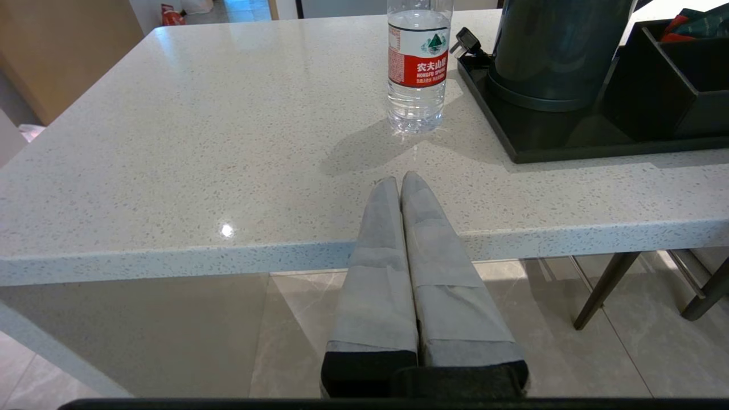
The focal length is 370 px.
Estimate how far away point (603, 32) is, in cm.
39.0
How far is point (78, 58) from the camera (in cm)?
211.7
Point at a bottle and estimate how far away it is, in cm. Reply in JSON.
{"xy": [418, 17], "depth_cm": 34.8}
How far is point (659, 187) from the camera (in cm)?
35.6
